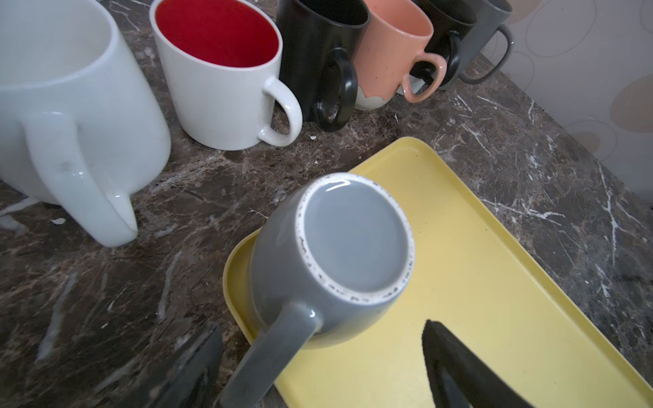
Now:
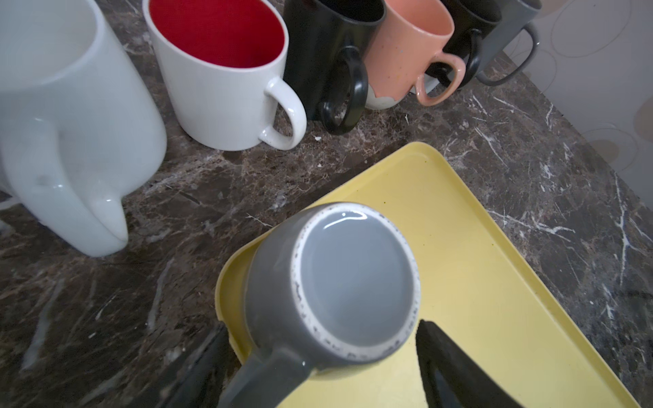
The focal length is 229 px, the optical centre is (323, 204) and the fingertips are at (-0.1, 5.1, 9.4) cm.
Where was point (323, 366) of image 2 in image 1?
[328, 315]
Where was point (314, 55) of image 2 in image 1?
[306, 58]
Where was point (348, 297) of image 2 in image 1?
[348, 252]
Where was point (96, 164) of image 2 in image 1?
[108, 159]
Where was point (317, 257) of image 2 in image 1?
[319, 217]
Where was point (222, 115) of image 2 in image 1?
[225, 114]
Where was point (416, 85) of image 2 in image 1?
[402, 83]
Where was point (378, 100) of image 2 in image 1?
[368, 100]
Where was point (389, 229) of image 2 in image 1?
[382, 195]
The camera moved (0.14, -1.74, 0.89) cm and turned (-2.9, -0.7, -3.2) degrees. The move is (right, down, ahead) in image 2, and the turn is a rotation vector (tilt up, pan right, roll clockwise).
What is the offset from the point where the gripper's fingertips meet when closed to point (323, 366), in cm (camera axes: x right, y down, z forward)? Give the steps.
In image 1: (328, 315)
Lens distortion: small
With the camera's turn undone = (328, 315) rotated by (2.9, 0.7, 3.2) degrees = (325, 301)
Shift in y = 301 − 366 = -65 px
Pixels from centre = 301 − 204 = 97 px
Depth = (focal length × move down − pixels from centre × move ahead) ÷ shift = (229 × (-1.74) − 97 × 0.89) ÷ (-65) = (-398.46 − 86.33) ÷ (-65) = -484.79 ÷ (-65) = 7.5 cm
Right of the camera ≈ 0.0 cm
Down from the camera ≈ 4.9 cm
From the fingertips = (right, down, depth) − fingertips = (0.0, 4.9, 7.5) − (-0.1, 5.1, 9.4) = (0.1, -0.2, -1.9) cm
If I closed now, would that point be between the fingertips? maybe
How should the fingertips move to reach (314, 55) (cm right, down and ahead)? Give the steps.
In image 1: (306, 58)
Lens distortion: small
With the camera's turn undone = (306, 58) rotated by (2.9, 0.7, 3.2) degrees = (317, 41)
Shift in y = 41 − 55 = -14 px
Pixels from centre = 41 − 204 = -163 px
Depth = (focal length × move down − pixels from centre × move ahead) ÷ shift = (229 × (-1.74) − (-163) × 0.89) ÷ (-14) = (-398.46 − (-145.07)) ÷ (-14) = -253.39 ÷ (-14) = 18.1 cm
Right of the camera ≈ -0.7 cm
Down from the camera ≈ -11.1 cm
From the fingertips = (right, down, depth) − fingertips = (-0.7, -11.1, 18.1) − (-0.1, 5.1, 9.4) = (-0.6, -16.2, 8.7) cm
If I closed now, would that point be between the fingertips? no
